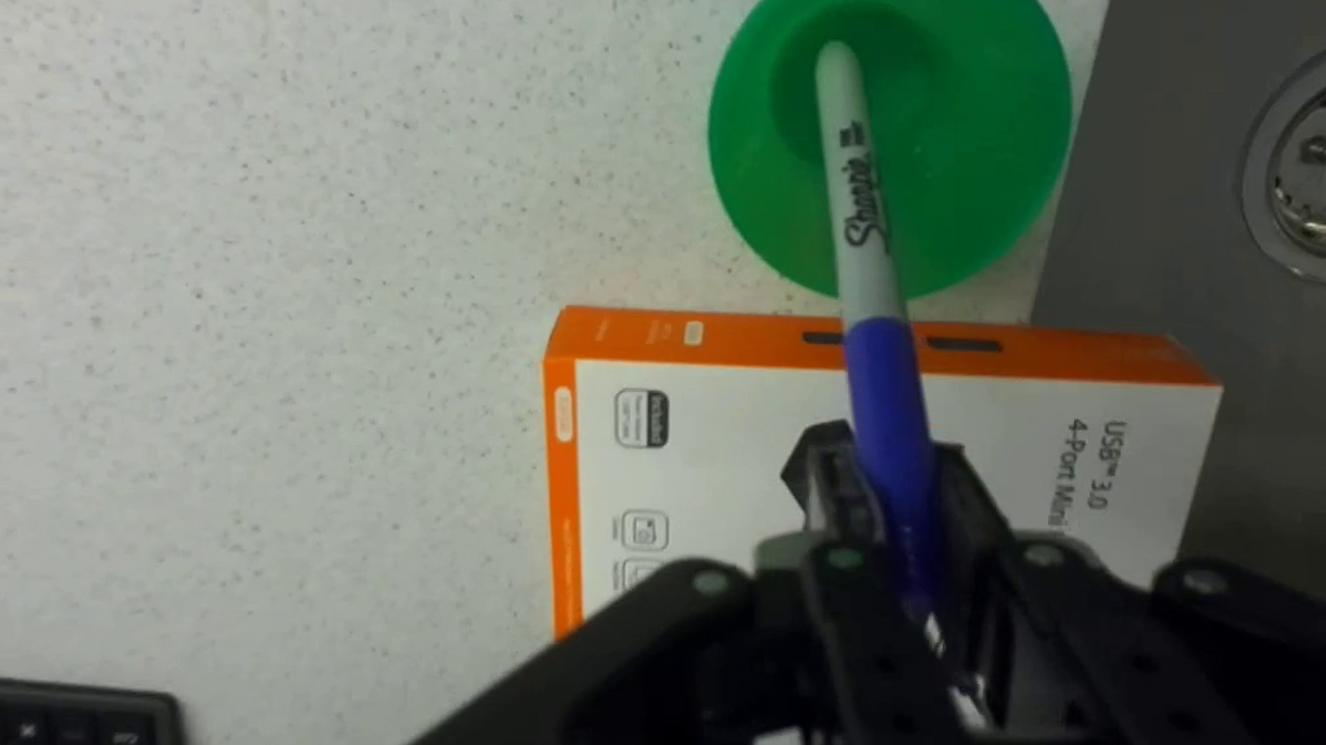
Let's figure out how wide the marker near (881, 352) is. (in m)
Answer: 0.011 m
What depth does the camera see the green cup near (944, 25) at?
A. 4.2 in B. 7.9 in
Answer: B
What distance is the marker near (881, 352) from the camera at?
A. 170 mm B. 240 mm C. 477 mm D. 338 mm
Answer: A
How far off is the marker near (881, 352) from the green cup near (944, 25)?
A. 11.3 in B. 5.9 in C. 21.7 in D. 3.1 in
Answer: D
